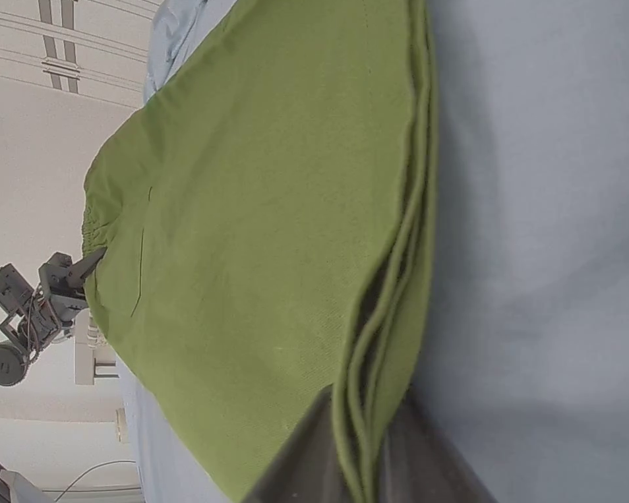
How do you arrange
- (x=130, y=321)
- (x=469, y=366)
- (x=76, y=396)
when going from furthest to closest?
(x=76, y=396) > (x=130, y=321) > (x=469, y=366)

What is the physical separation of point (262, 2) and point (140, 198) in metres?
0.234

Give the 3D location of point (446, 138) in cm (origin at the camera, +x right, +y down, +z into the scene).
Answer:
(3.1, -2.7, 7.5)

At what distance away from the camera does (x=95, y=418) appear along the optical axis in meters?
3.095

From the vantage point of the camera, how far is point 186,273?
197 millimetres

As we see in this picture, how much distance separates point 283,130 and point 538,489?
139 millimetres

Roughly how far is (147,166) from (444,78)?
0.291 metres

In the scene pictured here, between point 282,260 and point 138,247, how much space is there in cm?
23.1

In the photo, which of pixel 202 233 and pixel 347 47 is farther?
pixel 202 233

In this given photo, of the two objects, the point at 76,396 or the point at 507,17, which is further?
the point at 76,396

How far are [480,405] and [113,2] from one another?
1801mm

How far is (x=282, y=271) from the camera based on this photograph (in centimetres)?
12.5

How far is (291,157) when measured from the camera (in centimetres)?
12.9

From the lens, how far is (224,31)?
17.9 cm

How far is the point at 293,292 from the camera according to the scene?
0.119m

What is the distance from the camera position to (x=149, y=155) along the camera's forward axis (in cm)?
28.5

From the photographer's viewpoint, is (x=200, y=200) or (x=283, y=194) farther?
(x=200, y=200)

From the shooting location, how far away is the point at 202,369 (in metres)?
0.158

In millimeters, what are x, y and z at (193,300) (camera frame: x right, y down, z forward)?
(-65, 27, 181)

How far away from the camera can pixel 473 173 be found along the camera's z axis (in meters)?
0.069

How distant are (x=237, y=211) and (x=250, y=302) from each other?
0.046 meters

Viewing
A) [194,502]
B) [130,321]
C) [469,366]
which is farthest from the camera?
[130,321]

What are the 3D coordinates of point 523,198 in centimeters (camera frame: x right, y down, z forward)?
(4.0, -1.0, 5.8)
